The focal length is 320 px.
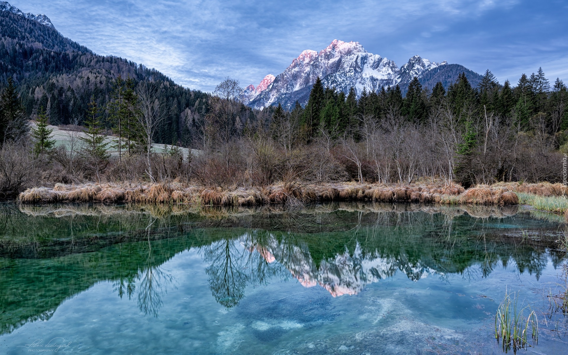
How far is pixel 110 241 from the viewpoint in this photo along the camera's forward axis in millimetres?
9031

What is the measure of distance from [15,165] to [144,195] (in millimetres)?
7778

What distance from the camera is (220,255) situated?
8133 millimetres

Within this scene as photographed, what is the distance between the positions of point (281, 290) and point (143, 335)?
2.45 m

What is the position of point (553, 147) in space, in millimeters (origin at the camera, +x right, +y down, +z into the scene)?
(30872, -3438, 37000)

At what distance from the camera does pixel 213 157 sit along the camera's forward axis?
21875 millimetres

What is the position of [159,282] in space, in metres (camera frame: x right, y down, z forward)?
(-2.34, 1.97, 6.06)

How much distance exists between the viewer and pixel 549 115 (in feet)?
153

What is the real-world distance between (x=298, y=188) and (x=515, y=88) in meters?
57.9

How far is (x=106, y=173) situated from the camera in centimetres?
2283

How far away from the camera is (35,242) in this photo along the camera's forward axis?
349 inches

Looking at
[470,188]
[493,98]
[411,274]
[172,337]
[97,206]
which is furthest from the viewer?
[493,98]

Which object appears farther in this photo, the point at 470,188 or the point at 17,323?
the point at 470,188

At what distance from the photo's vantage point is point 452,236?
33.5 ft

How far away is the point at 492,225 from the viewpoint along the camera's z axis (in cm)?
1186

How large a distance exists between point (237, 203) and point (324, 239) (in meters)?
7.69

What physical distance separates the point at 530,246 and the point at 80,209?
17.7 meters

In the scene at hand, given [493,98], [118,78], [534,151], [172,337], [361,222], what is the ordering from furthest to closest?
[493,98] → [118,78] → [534,151] → [361,222] → [172,337]

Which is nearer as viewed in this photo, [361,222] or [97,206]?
[361,222]

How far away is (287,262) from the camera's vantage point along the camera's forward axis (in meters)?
7.53

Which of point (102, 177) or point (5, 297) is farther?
point (102, 177)

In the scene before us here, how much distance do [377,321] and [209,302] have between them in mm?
2587

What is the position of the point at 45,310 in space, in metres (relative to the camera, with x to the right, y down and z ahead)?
(-3.45, 1.93, 4.68)
